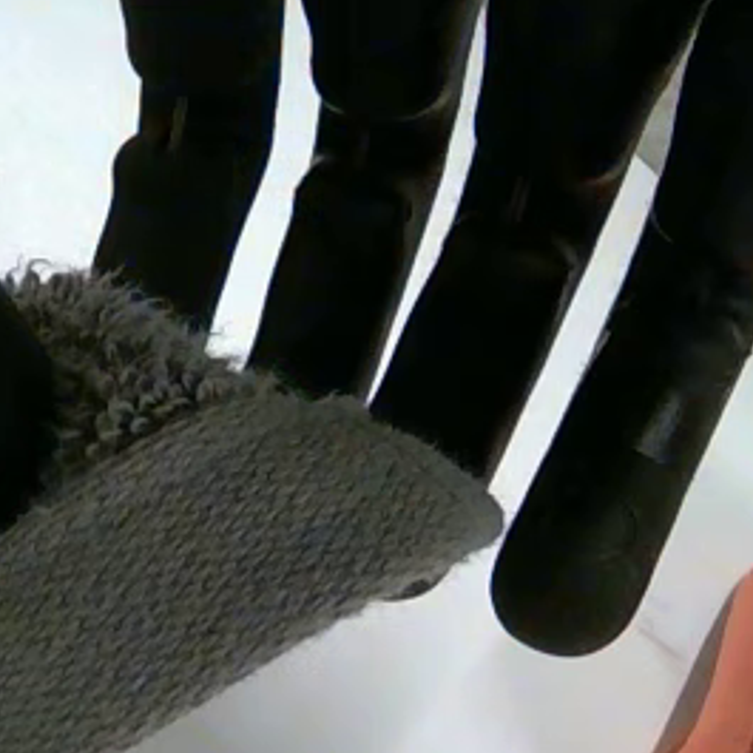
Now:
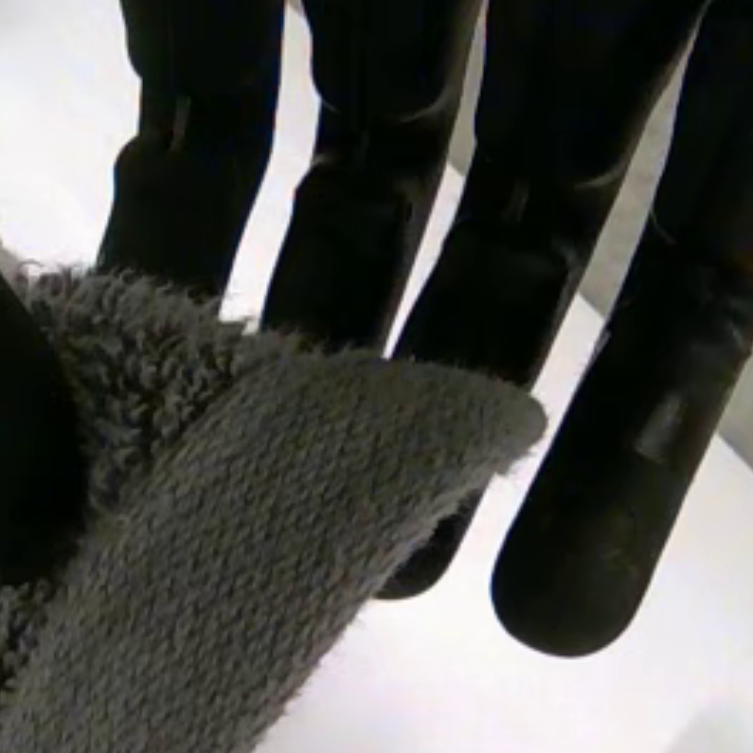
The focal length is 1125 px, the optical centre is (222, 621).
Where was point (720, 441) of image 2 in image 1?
hidden
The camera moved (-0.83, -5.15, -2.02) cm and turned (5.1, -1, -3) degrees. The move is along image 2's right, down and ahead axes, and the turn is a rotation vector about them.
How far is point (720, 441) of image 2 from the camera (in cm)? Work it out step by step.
Same point in image 1: hidden, so can't triangulate
Estimated depth ≈ 65.5 cm
